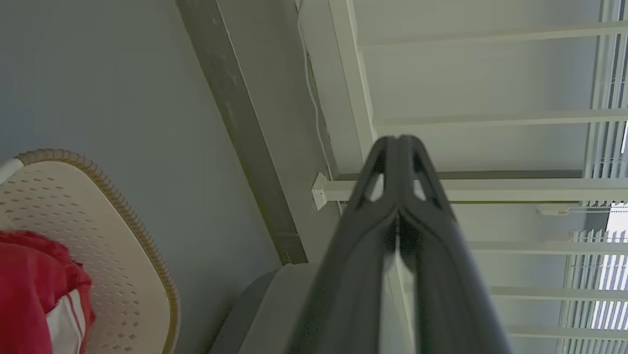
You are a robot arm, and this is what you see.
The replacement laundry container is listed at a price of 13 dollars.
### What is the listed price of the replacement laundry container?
The listed price is 13 dollars.

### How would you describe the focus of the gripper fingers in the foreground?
Blurry and out of focus

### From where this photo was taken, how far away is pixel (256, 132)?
about 83.1 cm

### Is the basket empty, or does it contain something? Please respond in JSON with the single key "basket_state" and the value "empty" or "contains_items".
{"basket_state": "contains_items"}

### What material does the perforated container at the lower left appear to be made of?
It appears to be made of plastic.

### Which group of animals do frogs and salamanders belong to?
Frogs and salamanders are amphibians.

